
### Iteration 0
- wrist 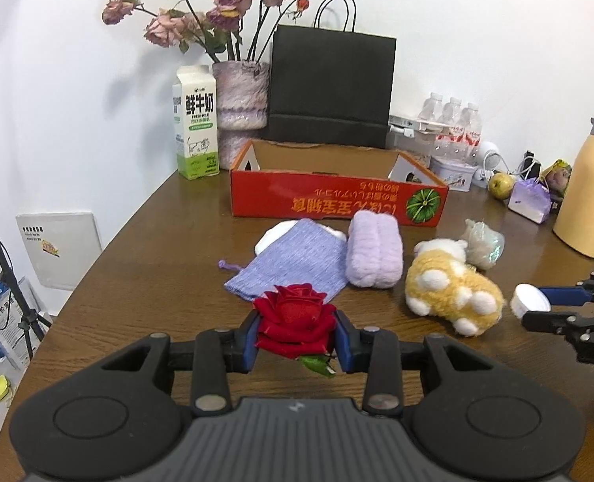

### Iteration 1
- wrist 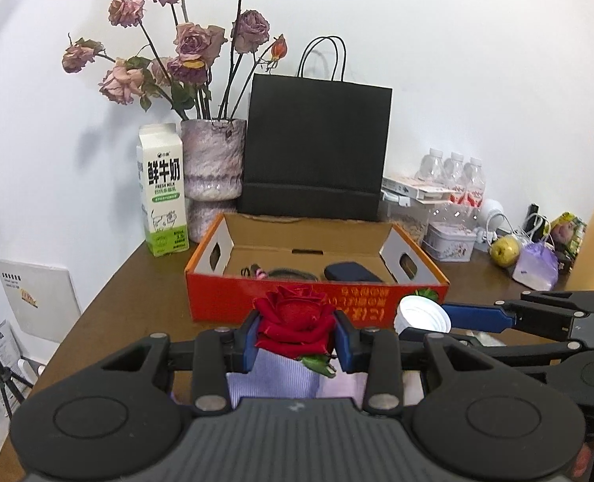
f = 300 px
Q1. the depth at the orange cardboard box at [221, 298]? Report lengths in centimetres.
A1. 33.0

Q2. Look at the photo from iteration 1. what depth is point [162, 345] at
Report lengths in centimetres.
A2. 8.7

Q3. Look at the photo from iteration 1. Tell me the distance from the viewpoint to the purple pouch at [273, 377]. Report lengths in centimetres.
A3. 25.8

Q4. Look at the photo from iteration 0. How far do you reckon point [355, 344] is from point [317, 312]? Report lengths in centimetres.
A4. 3.3

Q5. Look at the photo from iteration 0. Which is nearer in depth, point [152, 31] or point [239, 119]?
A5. point [152, 31]

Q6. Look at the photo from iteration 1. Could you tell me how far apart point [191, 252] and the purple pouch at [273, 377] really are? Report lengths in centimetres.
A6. 33.4

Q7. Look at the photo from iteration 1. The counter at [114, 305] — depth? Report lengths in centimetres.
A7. 35.2

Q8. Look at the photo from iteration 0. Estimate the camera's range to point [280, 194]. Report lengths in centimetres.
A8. 40.6

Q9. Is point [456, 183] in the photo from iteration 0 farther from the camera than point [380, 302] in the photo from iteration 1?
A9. Yes.

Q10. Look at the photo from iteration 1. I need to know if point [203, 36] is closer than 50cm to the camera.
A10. Yes.

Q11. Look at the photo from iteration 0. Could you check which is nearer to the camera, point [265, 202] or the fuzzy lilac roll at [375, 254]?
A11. fuzzy lilac roll at [375, 254]

